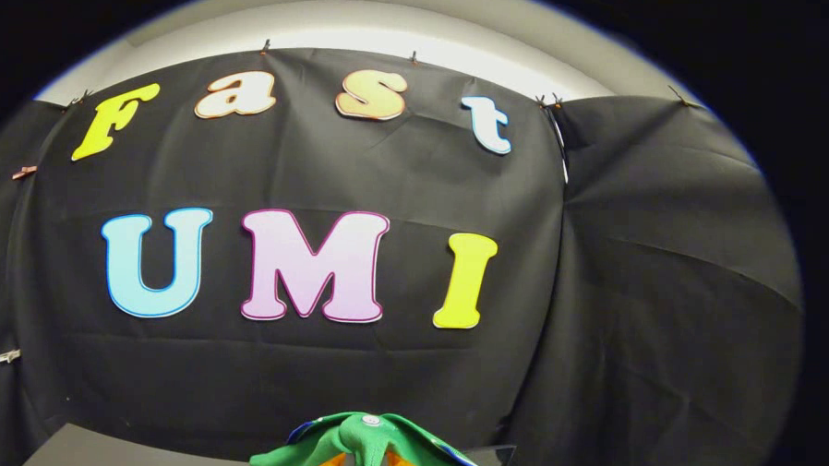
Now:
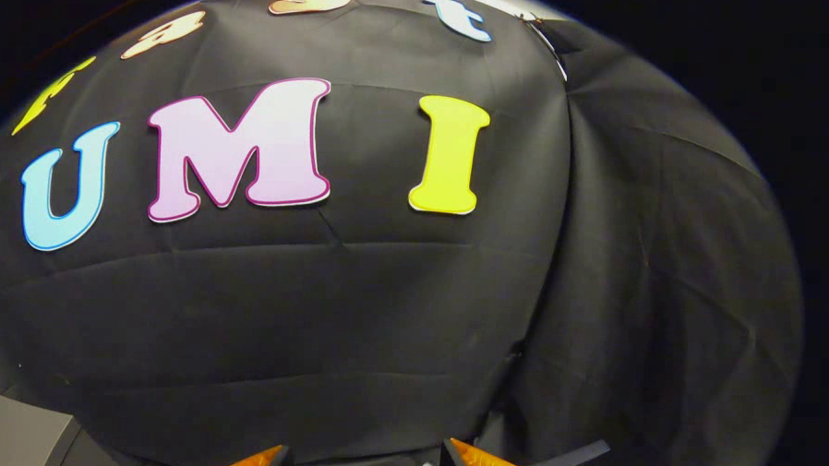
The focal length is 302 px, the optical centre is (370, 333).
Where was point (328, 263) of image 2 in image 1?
[374, 362]
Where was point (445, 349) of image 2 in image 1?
[450, 423]
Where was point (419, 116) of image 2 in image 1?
[447, 252]
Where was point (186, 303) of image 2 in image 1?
[263, 381]
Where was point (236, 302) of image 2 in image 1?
[304, 384]
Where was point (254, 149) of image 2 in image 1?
[331, 275]
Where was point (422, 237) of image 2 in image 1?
[439, 345]
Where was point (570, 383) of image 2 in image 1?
[545, 445]
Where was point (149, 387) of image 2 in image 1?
[212, 441]
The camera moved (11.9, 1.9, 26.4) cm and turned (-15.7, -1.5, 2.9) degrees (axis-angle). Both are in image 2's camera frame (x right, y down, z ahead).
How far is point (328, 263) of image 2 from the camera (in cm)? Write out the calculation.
In image 1: (374, 362)
Lens distortion: too large to triangulate
Depth by eye ≈ 59.3 cm
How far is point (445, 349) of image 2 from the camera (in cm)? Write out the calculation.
In image 1: (450, 423)
Lens distortion: too large to triangulate
Depth by eye ≈ 76.6 cm
